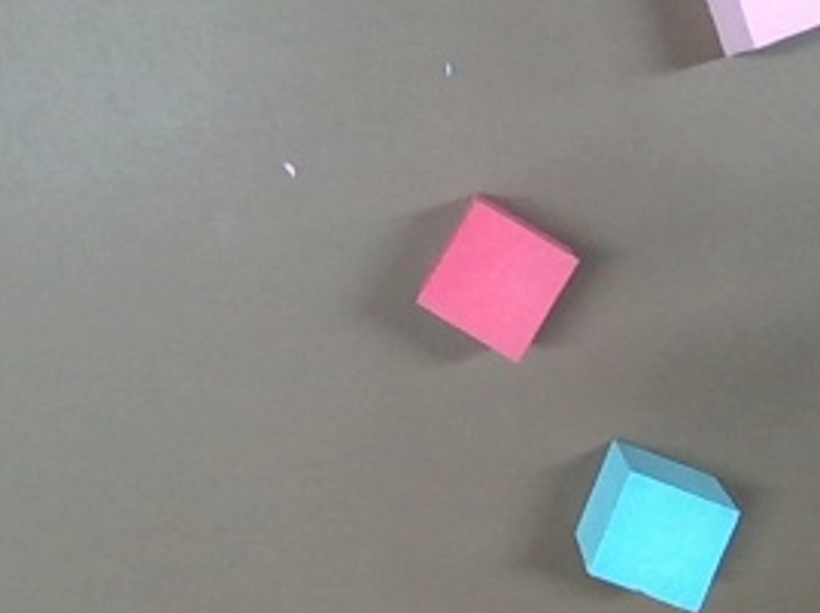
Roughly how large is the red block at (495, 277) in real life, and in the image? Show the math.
Real size ≈ 6.5 cm
Opposite edges: (461, 333), (530, 223)
Size in the image = √((530 - 461)² + (333 - 223)²) = 130 px
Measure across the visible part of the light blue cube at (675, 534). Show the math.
Real size ≈ 7.6 cm
Opposite edges: (588, 502), (725, 553)
Size in the image = √((725 - 588)² + (553 - 502)²) = 146 px
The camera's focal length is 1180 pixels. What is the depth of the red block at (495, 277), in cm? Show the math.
Depth = focal length · real size / size in the image = 1180 · 6.5 / 130 = 59.0 cm
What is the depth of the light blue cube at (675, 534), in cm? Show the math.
Depth = focal length · real size / size in the image = 1180 · 7.6 / 146 = 61.4 cm
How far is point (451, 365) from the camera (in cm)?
65.1
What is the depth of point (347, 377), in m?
0.651
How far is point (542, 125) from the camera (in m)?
0.637
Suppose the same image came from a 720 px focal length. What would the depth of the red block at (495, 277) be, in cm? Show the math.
Depth = focal length · real size / size in the image = 720 · 6.5 / 130 = 36.0 cm
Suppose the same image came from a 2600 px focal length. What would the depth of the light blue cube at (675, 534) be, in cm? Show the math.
Depth = focal length · real size / size in the image = 2600 · 7.6 / 146 = 135.3 cm
